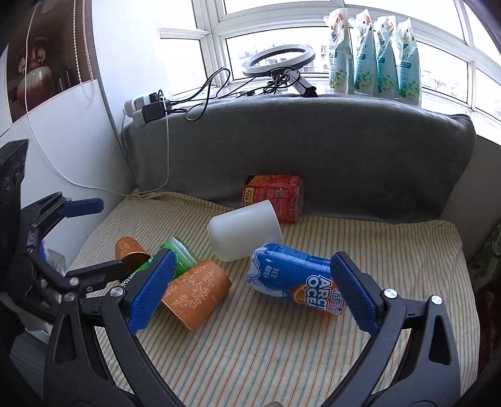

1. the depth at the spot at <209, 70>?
913 millimeters.
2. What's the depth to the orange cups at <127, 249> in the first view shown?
249 millimeters.
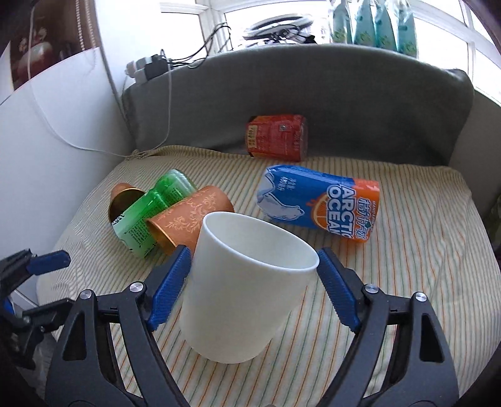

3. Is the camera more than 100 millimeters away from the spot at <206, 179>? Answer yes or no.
Yes.
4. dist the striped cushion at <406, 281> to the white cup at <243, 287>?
173 millimeters.
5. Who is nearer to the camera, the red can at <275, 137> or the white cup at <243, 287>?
The white cup.
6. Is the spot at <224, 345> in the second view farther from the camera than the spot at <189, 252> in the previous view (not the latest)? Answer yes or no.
No.
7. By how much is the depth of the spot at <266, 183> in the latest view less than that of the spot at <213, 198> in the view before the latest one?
228 millimeters.
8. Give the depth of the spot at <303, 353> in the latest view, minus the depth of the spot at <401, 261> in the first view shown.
-97 millimeters.
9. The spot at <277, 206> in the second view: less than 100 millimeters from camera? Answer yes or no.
No.
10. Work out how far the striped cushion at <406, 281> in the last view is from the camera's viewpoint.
133 millimeters.
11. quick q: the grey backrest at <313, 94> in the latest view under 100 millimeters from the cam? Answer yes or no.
No.
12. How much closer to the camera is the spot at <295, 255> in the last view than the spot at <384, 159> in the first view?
142 millimeters.
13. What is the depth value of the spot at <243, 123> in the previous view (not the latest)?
315 millimeters.
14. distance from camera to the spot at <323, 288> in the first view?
174 millimeters.
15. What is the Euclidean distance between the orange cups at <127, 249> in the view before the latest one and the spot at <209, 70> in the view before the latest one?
1053 millimeters.
